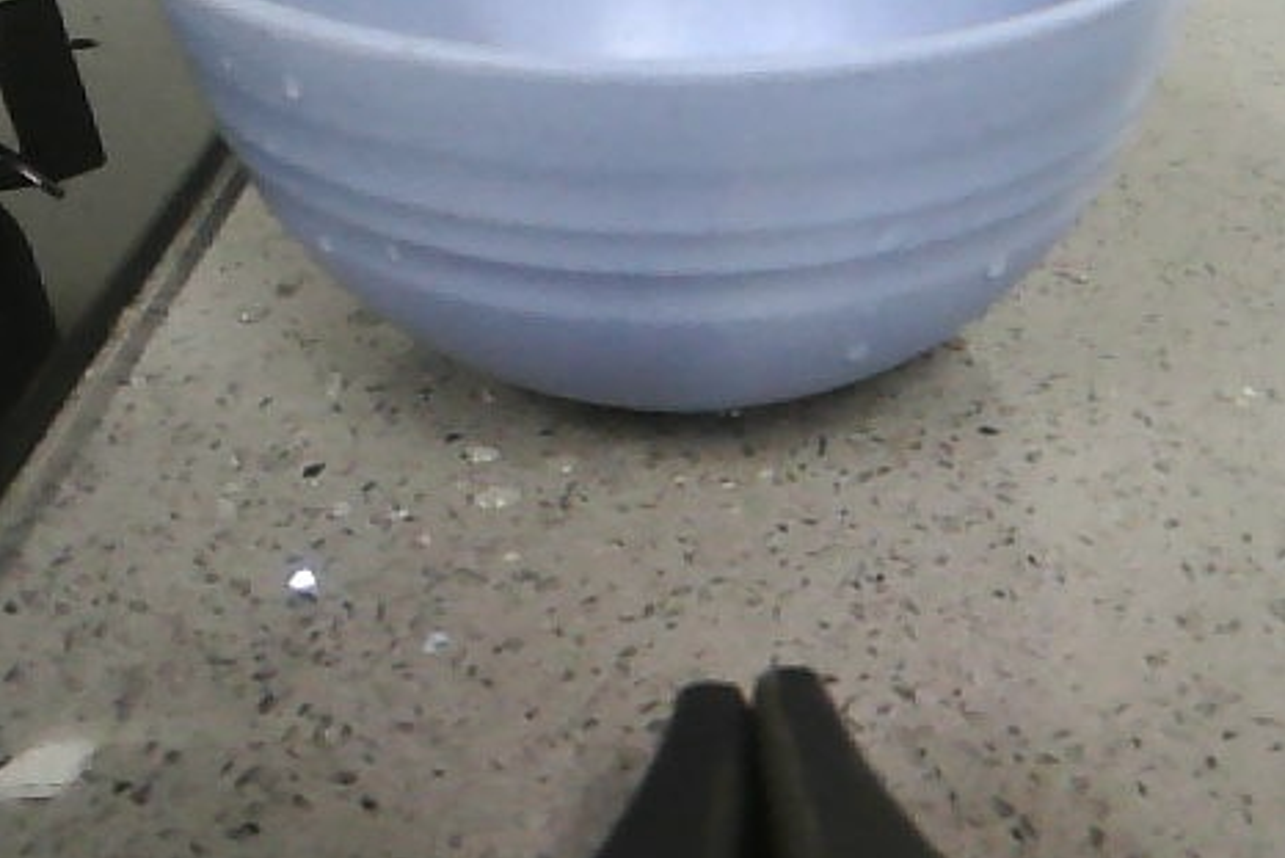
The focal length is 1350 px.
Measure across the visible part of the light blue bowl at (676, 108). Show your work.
Real size: about 11.8 cm
Edge pixels: (205, 93), (1145, 93)
Size in pixels = 1145 - 205 = 940 px
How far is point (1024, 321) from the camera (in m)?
0.238
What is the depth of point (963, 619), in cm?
17.9
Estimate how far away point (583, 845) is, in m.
0.150
